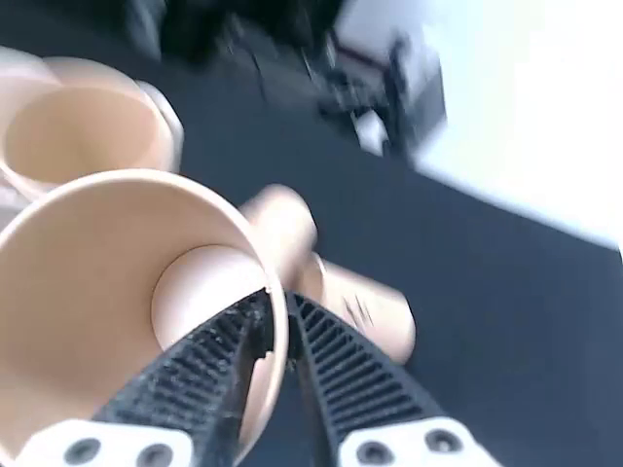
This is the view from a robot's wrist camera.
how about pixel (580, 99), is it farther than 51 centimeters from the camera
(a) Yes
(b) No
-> (a) Yes
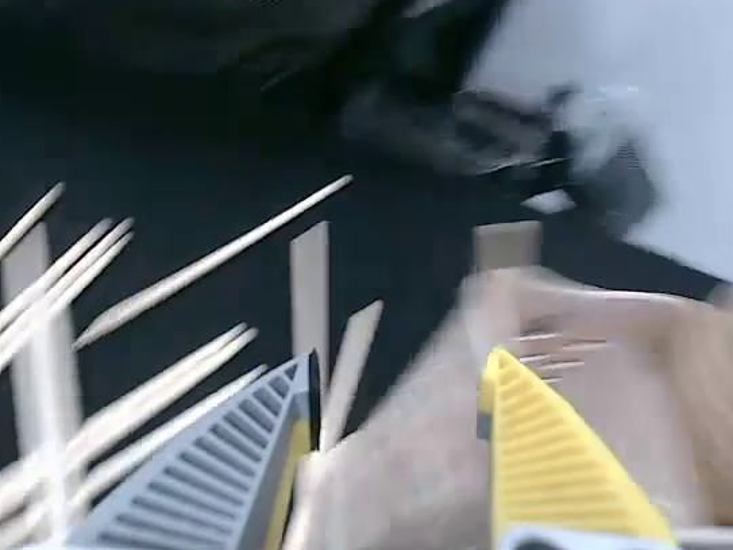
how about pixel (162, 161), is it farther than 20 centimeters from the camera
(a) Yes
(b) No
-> (a) Yes
